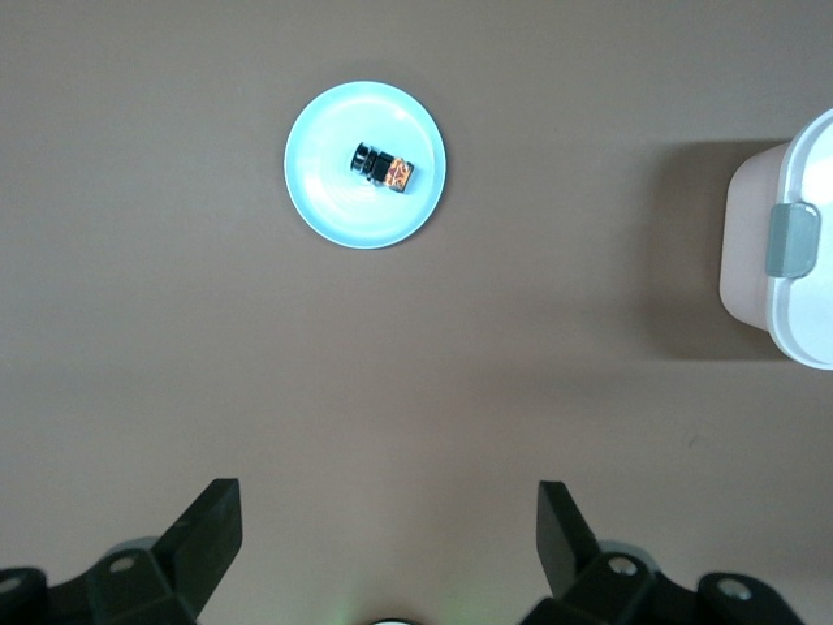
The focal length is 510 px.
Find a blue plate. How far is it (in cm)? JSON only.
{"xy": [333, 207], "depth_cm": 59.6}
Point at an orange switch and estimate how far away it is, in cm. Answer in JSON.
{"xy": [384, 167], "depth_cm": 56.6}
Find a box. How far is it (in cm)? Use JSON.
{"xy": [789, 253], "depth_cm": 44.2}
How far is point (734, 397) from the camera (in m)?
0.624
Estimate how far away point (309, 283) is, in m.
0.617
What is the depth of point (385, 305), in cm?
61.8
